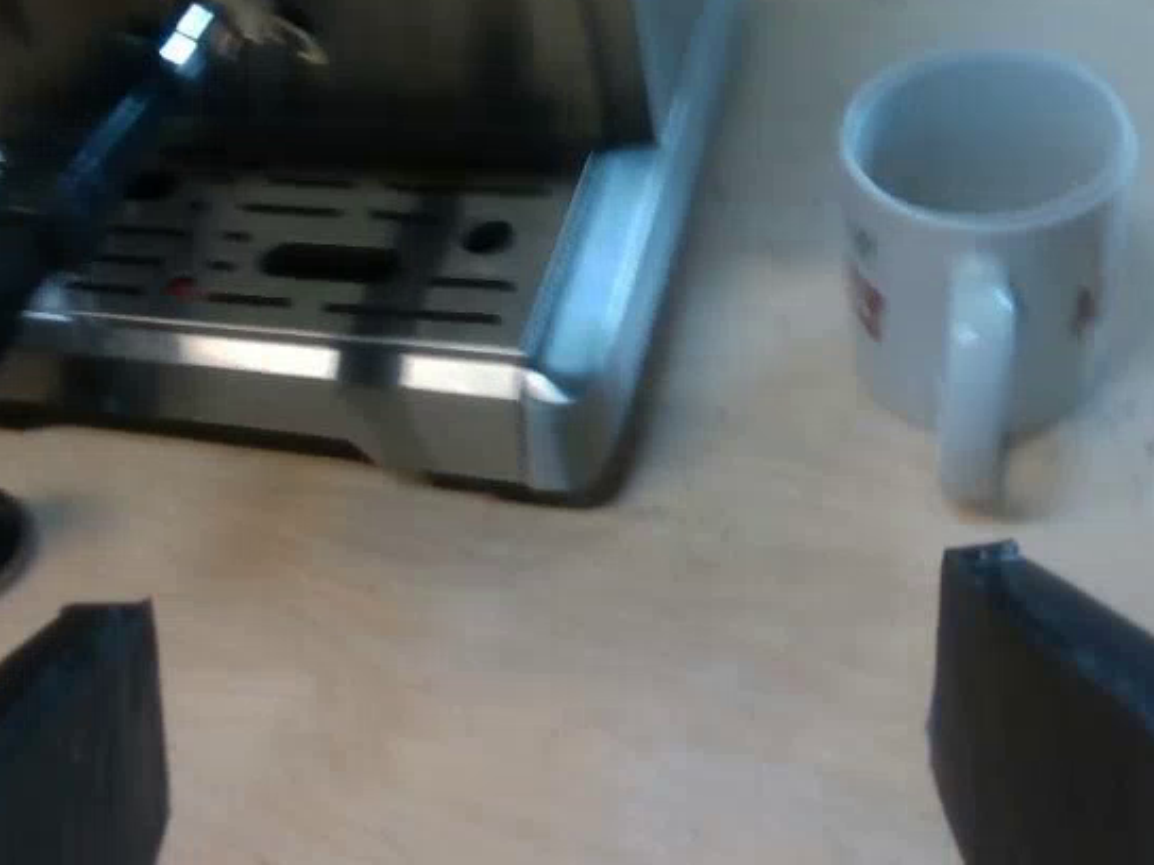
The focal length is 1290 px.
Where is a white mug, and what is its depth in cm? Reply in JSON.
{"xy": [978, 249], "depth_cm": 36.8}
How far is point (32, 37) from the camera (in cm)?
53.5
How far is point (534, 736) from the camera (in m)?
0.39
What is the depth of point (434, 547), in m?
0.45
